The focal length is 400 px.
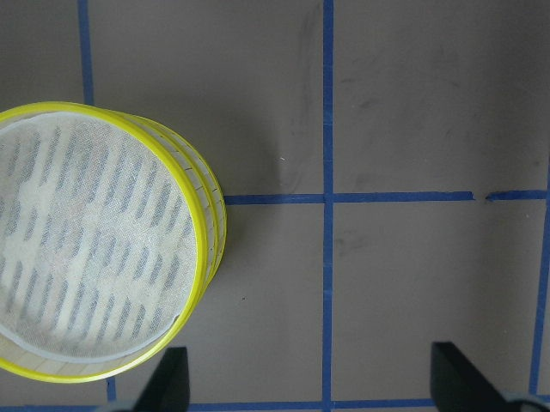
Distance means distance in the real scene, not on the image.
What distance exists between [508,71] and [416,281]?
0.236m

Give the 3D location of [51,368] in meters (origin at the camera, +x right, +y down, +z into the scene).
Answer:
(-0.182, 0.132, 0.315)

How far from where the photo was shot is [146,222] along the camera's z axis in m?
0.333

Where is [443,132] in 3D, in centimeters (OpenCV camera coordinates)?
(16.8, -7.3, 40.9)

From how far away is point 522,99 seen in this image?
0.404 m

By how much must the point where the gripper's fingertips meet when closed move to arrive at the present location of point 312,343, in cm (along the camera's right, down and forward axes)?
(2.5, 9.6, 28.2)

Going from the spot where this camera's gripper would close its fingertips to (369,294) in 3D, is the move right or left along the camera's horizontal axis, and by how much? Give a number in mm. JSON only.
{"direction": "right", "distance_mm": 86}

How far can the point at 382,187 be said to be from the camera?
41.7 centimetres

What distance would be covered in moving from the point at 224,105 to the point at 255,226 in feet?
0.424

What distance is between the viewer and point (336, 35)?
394 millimetres

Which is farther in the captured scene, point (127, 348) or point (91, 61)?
point (91, 61)

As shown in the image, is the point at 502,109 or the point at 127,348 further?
the point at 502,109

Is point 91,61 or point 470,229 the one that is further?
point 470,229

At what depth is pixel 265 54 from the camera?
1.299 ft

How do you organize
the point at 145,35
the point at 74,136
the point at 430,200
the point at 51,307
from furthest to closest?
the point at 430,200, the point at 145,35, the point at 51,307, the point at 74,136

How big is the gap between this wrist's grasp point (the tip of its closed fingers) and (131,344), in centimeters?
23.0

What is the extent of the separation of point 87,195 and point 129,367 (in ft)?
0.468

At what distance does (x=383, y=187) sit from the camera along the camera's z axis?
0.417m

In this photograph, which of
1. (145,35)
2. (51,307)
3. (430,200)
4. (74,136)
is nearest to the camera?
(74,136)

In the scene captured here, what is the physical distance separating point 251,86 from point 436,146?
0.655 ft

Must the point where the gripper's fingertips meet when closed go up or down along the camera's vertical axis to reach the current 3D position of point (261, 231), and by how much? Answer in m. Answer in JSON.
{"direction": "up", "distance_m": 0.030}

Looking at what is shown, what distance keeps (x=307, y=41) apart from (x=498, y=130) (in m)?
0.216

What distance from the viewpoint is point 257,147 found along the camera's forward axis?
40.9cm

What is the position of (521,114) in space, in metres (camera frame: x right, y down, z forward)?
(0.248, -0.091, 0.406)

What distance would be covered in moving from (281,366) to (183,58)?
34.6 centimetres

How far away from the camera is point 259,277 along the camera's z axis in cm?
43.0

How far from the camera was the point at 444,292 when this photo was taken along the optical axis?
434 mm
